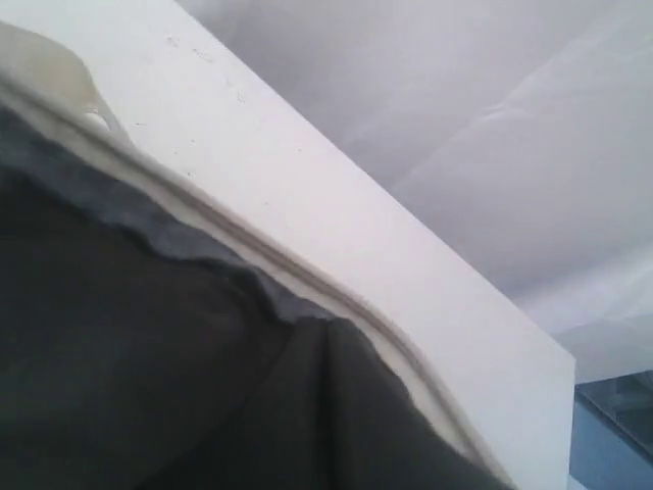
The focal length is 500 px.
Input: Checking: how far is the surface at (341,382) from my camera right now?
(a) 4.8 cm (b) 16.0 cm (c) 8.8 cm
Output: c
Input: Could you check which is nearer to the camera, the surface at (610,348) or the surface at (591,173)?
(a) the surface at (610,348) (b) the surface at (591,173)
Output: b
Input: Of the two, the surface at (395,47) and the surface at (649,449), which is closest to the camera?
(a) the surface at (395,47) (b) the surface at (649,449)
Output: a
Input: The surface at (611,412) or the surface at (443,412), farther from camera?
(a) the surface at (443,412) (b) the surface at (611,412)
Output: b
